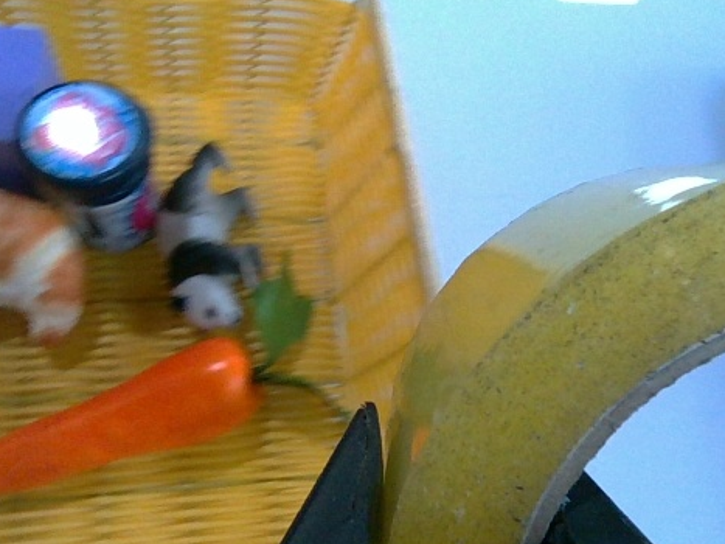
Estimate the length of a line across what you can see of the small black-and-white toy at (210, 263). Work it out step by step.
Actual size ≈ 8.0 cm
Endpoints: (198, 152), (217, 327)
Size in pixels = sqrt((217 - 198)^2 + (327 - 152)^2) = 176 px
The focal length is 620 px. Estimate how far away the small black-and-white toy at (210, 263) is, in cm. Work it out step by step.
Depth = focal length * actual size / size in pixels = 620 * 8.0 / 176 = 28.2 cm
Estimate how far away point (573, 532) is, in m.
0.070
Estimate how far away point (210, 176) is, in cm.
28.2
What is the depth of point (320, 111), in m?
0.336
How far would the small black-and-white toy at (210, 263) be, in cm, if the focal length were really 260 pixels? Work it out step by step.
Depth = focal length * actual size / size in pixels = 260 * 8.0 / 176 = 11.8 cm
